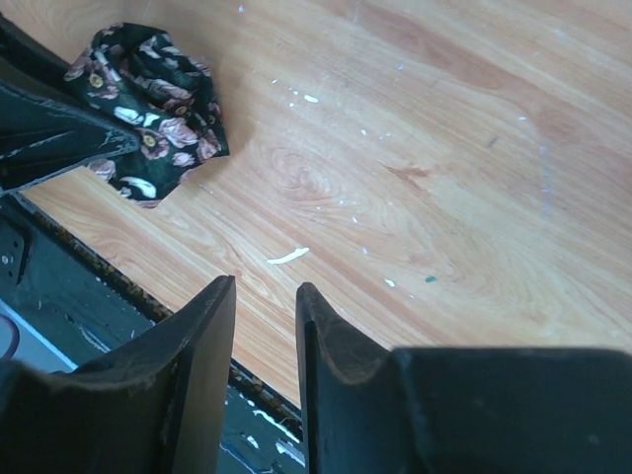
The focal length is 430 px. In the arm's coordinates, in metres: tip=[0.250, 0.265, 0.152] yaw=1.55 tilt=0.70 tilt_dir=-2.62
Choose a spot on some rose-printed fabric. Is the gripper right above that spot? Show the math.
Rose-printed fabric: at (131, 76)
Spot straight below the gripper: (357, 206)
Offset right in the image ~ -0.114 m
Offset up in the image ~ 0.078 m
Image right, in the arm's axes = (cos(yaw), sin(yaw)) = (cos(1.55), sin(1.55)) = (0.021, 1.000)
Image up, in the arm's axes = (-sin(yaw), cos(yaw)) = (-1.000, 0.021)
Move = offset right * image right + offset up * image up = -0.114 * (0.021, 1.000) + 0.078 * (-1.000, 0.021) = (-0.080, -0.112) m
Target = tip + move = (0.250, 0.265) + (-0.080, -0.112) = (0.170, 0.153) m
Distance to move = sqrt((-0.080)**2 + (-0.112)**2) = 0.138 m
Lined up (within 0.02 m)? 0.138 >= 0.02, so no
